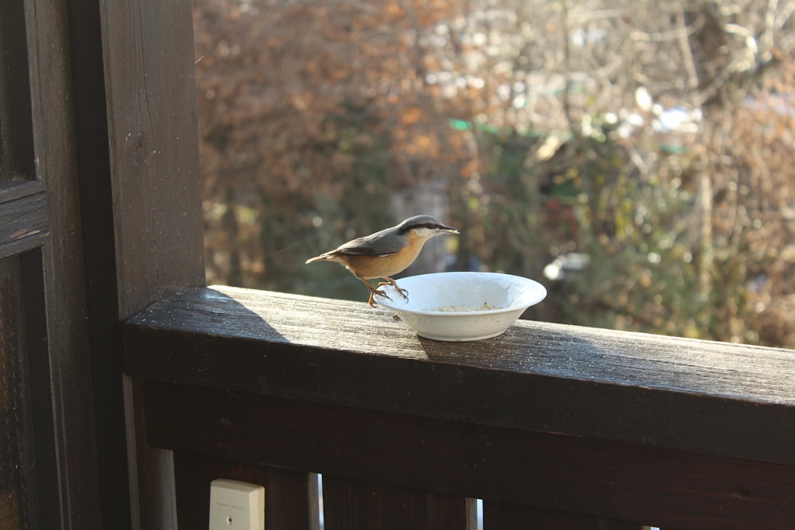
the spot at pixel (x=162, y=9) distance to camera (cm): 113.4
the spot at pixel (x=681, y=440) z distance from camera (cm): 94.3
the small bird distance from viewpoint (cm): 125.1
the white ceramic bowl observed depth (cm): 111.7
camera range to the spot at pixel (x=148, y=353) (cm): 109.9
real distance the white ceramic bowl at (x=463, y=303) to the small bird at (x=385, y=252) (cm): 15.5
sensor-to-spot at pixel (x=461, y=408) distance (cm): 99.4
